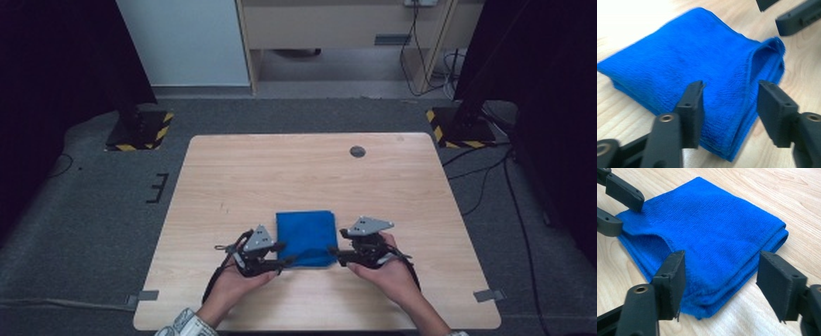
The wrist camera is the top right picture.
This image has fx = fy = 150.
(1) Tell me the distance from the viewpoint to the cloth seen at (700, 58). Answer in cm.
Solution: 16.4 cm
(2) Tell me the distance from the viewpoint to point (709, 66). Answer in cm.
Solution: 16.2 cm
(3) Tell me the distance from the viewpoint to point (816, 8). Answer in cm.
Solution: 13.7 cm
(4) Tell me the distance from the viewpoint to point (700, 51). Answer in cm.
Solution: 17.0 cm
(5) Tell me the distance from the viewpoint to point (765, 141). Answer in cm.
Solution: 13.4 cm
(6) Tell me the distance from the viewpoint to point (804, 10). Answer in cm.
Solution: 13.8 cm
